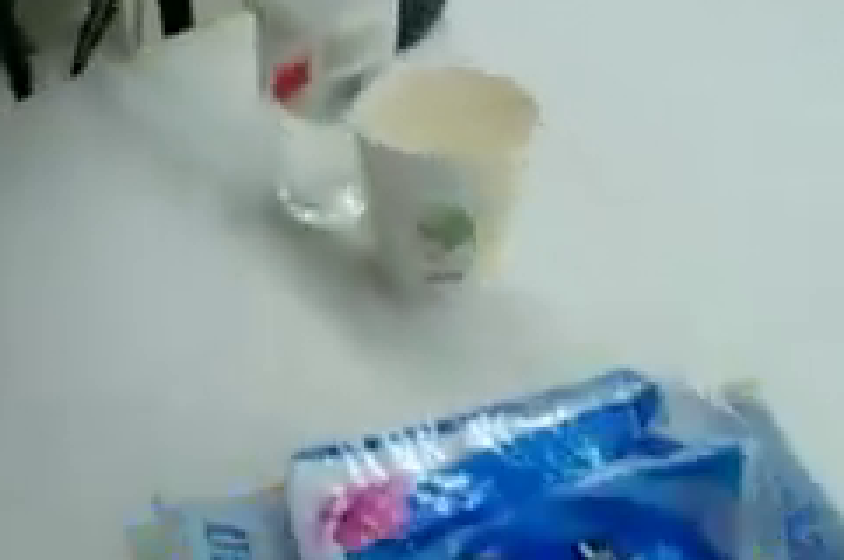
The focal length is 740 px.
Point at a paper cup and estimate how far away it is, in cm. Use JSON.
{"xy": [443, 187], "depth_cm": 26.6}
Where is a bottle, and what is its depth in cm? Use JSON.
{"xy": [320, 19], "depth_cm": 27.5}
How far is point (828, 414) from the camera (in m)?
0.280
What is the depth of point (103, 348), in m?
0.287
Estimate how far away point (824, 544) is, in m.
0.203
